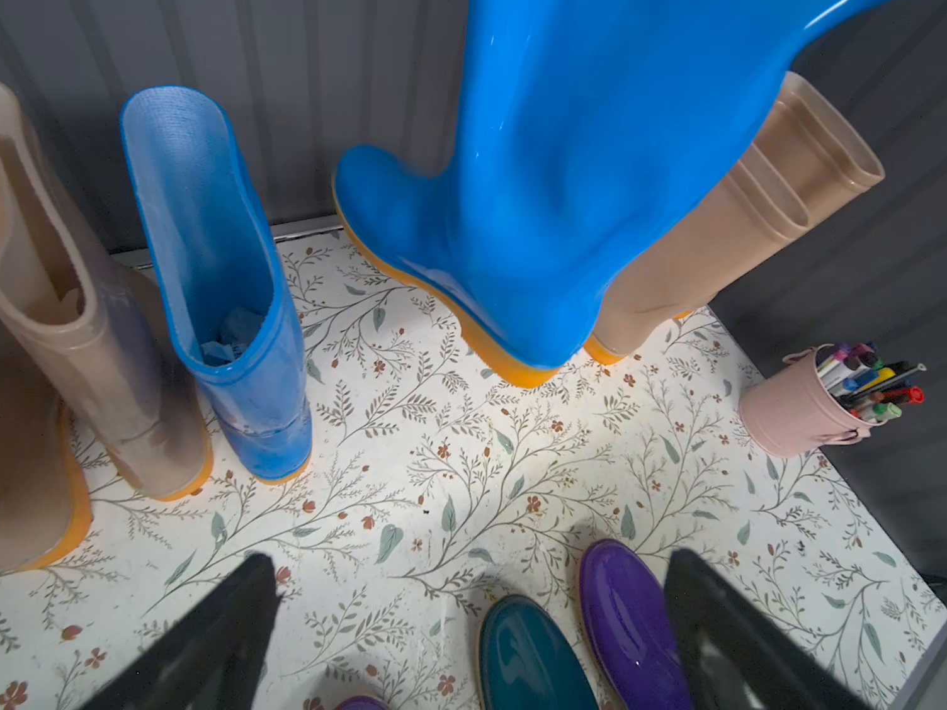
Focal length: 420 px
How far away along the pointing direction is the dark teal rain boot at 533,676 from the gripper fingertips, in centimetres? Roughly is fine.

12 cm

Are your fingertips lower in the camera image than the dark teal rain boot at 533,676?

no

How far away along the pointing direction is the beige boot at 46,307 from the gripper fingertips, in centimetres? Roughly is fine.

9 cm

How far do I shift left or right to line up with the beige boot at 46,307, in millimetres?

166 mm to the left

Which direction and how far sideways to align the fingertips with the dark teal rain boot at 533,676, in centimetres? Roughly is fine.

5 cm to the right

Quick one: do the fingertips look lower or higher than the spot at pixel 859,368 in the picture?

lower

